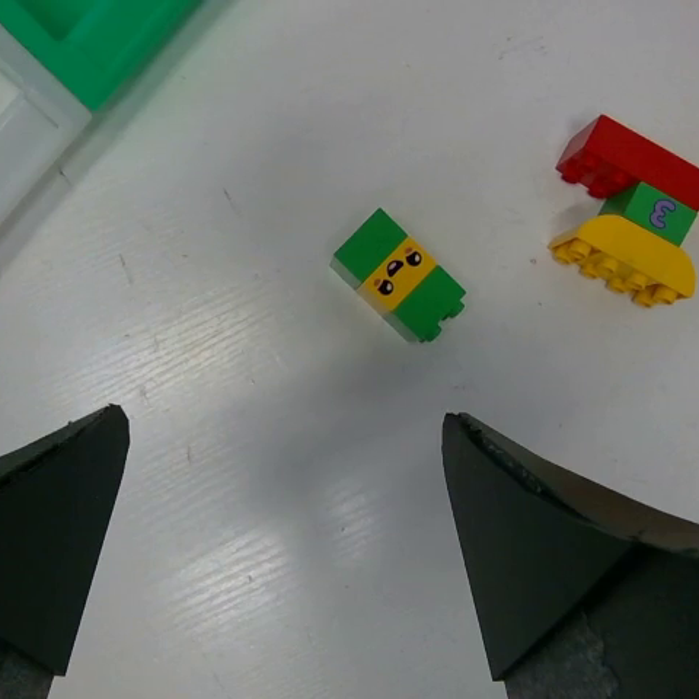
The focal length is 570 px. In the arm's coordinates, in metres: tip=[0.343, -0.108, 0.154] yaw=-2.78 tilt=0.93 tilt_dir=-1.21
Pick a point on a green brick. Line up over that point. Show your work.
Green brick: pixel (642, 204)
Going straight down, the gripper lands at: (293, 400)
Gap right in the image ≈ 0.166 m
Gap up in the image ≈ 0.096 m
Image right, in the arm's axes = (cos(yaw), sin(yaw)) = (cos(-2.78), sin(-2.78)) = (-0.935, -0.354)
Image up, in the arm's axes = (-sin(yaw), cos(yaw)) = (0.354, -0.935)
Move = gap right · image right + gap up · image up = 0.166 · (-0.935, -0.354) + 0.096 · (0.354, -0.935) = (-0.121, -0.149) m
New position = tip + move = (0.343, -0.108) + (-0.121, -0.149) = (0.222, -0.257) m
Length of the move = √((-0.121)² + (-0.149)²) = 0.192 m
Lined up before moving (within 0.02 m)? 0.192 ≥ 0.02, so no
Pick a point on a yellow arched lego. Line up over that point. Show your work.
Yellow arched lego: pixel (616, 251)
Going straight down, the gripper lands at: (293, 400)
Gap right in the image ≈ 0.153 m
Gap up in the image ≈ 0.073 m
Image right, in the arm's axes = (cos(yaw), sin(yaw)) = (cos(-2.78), sin(-2.78)) = (-0.935, -0.354)
Image up, in the arm's axes = (-sin(yaw), cos(yaw)) = (0.354, -0.935)
Move = gap right · image right + gap up · image up = 0.153 · (-0.935, -0.354) + 0.073 · (0.354, -0.935) = (-0.117, -0.122) m
New position = tip + move = (0.343, -0.108) + (-0.117, -0.122) = (0.226, -0.230) m
Length of the move = √((-0.117)² + (-0.122)²) = 0.169 m
Lined up before moving (within 0.02 m)? 0.169 ≥ 0.02, so no
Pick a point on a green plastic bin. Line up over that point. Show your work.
Green plastic bin: pixel (92, 44)
Going straight down, the gripper lands at: (293, 400)
Gap right in the image ≈ -0.092 m
Gap up in the image ≈ 0.159 m
Image right, in the arm's axes = (cos(yaw), sin(yaw)) = (cos(-2.78), sin(-2.78)) = (-0.935, -0.354)
Image up, in the arm's axes = (-sin(yaw), cos(yaw)) = (0.354, -0.935)
Move = gap right · image right + gap up · image up = -0.092 · (-0.935, -0.354) + 0.159 · (0.354, -0.935) = (0.142, -0.116) m
New position = tip + move = (0.343, -0.108) + (0.142, -0.116) = (0.485, -0.224) m
Length of the move = √(0.142² + (-0.116)²) = 0.183 m
Lined up before moving (within 0.02 m)? 0.183 ≥ 0.02, so no
